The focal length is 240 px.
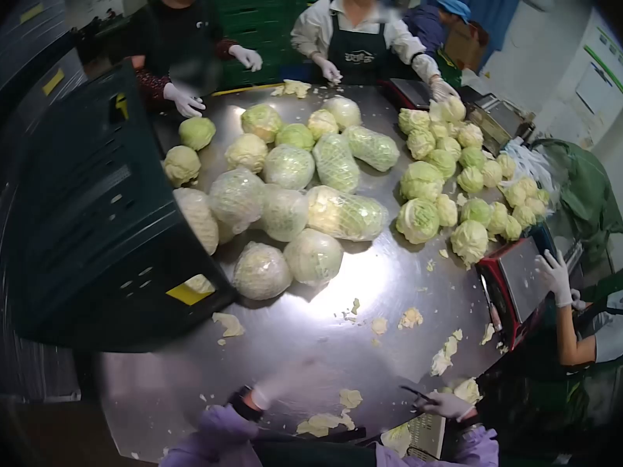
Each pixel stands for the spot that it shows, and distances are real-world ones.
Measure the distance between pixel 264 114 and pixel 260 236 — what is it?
35.5 cm

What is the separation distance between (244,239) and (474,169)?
817 mm

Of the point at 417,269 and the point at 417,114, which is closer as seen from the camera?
the point at 417,269

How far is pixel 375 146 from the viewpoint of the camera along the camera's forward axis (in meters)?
0.67

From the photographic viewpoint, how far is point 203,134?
65.3 centimetres

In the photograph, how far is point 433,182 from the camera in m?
0.61

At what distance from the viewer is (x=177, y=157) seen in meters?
0.58

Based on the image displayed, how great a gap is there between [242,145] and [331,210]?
29.7cm

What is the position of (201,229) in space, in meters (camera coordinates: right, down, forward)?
(-0.202, -0.007, 0.408)

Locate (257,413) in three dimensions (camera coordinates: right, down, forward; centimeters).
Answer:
(-9.3, 31.7, 32.5)

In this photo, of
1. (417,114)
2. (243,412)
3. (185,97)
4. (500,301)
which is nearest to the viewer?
(243,412)

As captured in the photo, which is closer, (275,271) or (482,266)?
(275,271)

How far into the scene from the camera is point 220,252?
56.9cm

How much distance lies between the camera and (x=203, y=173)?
0.75m

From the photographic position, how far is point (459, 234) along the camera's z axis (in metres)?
0.59

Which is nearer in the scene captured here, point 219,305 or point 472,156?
point 219,305

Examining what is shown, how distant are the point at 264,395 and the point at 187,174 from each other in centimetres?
58.3

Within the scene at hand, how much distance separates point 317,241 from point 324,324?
7.86 inches

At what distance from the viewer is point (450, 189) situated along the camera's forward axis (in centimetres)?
78.0

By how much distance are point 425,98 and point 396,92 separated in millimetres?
131

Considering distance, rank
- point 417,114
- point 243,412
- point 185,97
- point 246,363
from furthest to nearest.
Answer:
point 417,114, point 185,97, point 246,363, point 243,412

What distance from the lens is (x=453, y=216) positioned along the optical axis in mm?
628

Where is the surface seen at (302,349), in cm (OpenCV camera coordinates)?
(-2.0, 26.0, 49.4)
